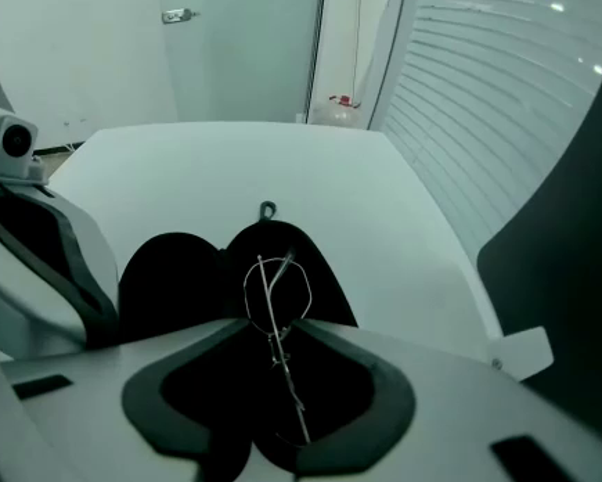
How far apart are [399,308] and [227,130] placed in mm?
324

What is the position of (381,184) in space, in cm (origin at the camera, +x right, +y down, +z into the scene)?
(10.4, -7.0, 25.8)

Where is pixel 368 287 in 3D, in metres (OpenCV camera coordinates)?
(0.057, 0.039, 0.174)

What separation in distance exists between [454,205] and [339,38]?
1262mm

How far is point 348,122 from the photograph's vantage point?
3.901 feet

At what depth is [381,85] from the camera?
0.334m

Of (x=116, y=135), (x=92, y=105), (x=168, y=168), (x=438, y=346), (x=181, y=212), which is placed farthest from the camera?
(x=92, y=105)

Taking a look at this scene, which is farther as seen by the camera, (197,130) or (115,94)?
(115,94)

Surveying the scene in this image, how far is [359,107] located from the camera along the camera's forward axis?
1160 mm

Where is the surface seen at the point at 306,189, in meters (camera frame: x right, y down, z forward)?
(0.007, -0.059, 0.235)

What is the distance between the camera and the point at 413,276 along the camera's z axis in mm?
185

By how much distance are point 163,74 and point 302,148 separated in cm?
120.1

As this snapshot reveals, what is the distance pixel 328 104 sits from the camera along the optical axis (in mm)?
1164

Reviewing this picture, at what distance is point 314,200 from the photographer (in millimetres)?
226

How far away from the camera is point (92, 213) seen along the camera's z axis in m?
0.168

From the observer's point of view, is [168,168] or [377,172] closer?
[168,168]

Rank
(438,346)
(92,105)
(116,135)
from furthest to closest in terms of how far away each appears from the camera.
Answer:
1. (92,105)
2. (116,135)
3. (438,346)

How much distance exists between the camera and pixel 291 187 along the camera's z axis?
23.3 centimetres

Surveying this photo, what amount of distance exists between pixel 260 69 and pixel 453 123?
1.063 metres

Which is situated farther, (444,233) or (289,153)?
(289,153)

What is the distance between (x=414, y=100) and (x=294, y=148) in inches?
8.59

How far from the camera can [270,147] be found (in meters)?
0.275

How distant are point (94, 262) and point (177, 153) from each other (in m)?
0.244
